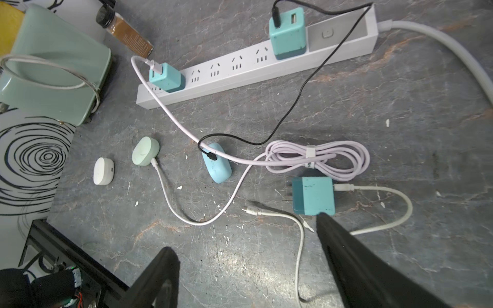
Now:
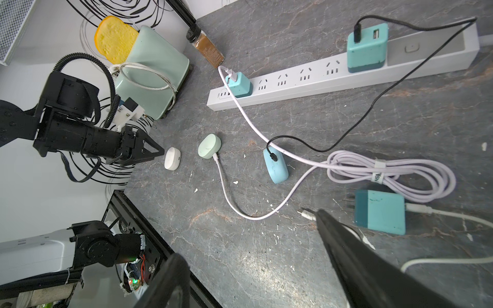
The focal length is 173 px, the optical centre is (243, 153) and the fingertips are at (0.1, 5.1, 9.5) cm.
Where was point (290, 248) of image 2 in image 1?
[240, 247]
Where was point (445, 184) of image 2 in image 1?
[362, 161]
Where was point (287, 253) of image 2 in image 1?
[238, 252]
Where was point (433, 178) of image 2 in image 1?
[353, 157]
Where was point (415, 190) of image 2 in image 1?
[340, 170]
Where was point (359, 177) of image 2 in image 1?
[295, 165]
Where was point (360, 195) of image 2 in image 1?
[296, 183]
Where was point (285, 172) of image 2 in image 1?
[227, 170]
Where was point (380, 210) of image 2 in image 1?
[314, 195]
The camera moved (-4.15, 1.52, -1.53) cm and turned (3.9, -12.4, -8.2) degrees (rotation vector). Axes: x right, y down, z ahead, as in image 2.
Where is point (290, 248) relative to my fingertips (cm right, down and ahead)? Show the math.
Match in image 1: (240, 247)
Lens distortion: small
With the camera's turn undone = (240, 247) rotated by (-3.9, 12.4, 8.2) degrees = (263, 265)
Parallax in x = 263 - 290 = -27 px
Pixels from centre = 263 - 243 = 20 px
Depth = (focal length · move right - pixels from centre · move ahead) / parallax = (173 · (-4.15) - 20 · (-1.53)) / (-27) = (-717.95 - (-30.6)) / (-27) = -687.35 / (-27) = 25.5 cm
Right of the camera ≈ 6.9 cm
Down from the camera ≈ 13.1 cm
Offset = (right, down, depth) - fingertips = (6.9, 13.1, 25.5) - (0.1, 5.1, 9.5) = (6.8, 8.0, 16.0) cm
Would the fingertips close on that exact spot? no
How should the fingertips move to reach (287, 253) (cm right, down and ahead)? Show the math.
Match in image 1: (238, 252)
Lens distortion: small
With the camera's turn undone = (238, 252) rotated by (-3.9, 12.4, 8.2) degrees = (260, 270)
Parallax in x = 260 - 287 = -27 px
Pixels from centre = 260 - 243 = 17 px
Depth = (focal length · move right - pixels from centre · move ahead) / parallax = (173 · (-4.15) - 17 · (-1.53)) / (-27) = (-717.95 - (-26.01)) / (-27) = -691.94 / (-27) = 25.6 cm
Right of the camera ≈ 6.4 cm
Down from the camera ≈ 13.8 cm
Offset = (right, down, depth) - fingertips = (6.4, 13.8, 25.6) - (0.1, 5.1, 9.5) = (6.3, 8.7, 16.1) cm
Would the fingertips close on that exact spot? no
